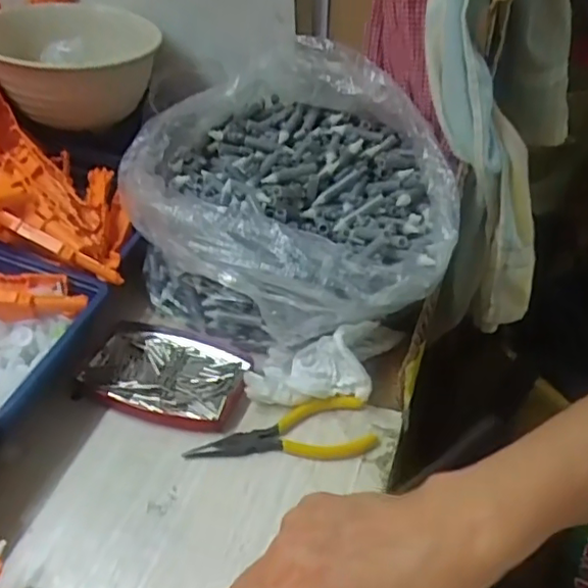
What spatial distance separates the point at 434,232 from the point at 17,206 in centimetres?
32.5

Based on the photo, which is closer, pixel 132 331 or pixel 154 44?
pixel 132 331

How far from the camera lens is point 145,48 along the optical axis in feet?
2.039

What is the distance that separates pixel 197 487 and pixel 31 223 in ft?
0.818

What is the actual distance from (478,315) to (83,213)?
1.181 feet

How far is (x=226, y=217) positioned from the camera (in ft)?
1.527

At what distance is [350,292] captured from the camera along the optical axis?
1.479 ft

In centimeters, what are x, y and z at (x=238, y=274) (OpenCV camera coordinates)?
(-4.0, -1.4, 45.4)

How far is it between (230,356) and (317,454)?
11.2 cm

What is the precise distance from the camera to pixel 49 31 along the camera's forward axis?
2.022 ft

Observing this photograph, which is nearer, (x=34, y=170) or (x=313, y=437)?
(x=313, y=437)

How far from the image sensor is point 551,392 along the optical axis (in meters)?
0.579

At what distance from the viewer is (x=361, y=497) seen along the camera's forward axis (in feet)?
0.942

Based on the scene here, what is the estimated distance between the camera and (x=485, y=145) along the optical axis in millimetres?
471

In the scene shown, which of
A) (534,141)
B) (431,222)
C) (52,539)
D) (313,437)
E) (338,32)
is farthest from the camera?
(338,32)

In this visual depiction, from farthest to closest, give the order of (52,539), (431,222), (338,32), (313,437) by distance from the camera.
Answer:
1. (338,32)
2. (431,222)
3. (313,437)
4. (52,539)

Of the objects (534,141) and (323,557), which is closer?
(323,557)

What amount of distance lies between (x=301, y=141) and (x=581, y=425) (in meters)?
0.364

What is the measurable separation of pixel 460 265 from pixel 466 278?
0.014 metres

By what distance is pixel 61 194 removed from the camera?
535 mm

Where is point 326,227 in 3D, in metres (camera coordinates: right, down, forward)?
(0.026, -0.055, 0.515)

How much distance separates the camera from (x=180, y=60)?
2.139 ft

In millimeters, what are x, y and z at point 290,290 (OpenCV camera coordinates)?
(-3, -3, 453)
